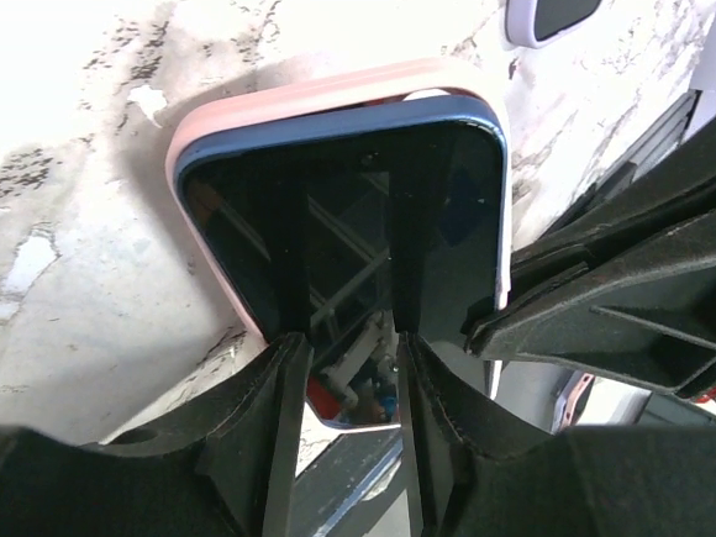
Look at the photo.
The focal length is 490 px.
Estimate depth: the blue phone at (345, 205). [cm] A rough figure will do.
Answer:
It's about 11 cm away.
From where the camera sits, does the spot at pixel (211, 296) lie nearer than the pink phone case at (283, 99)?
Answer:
no
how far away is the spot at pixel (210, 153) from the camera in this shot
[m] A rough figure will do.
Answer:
Approximately 0.10 m.
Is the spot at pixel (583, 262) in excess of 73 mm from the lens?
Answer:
yes
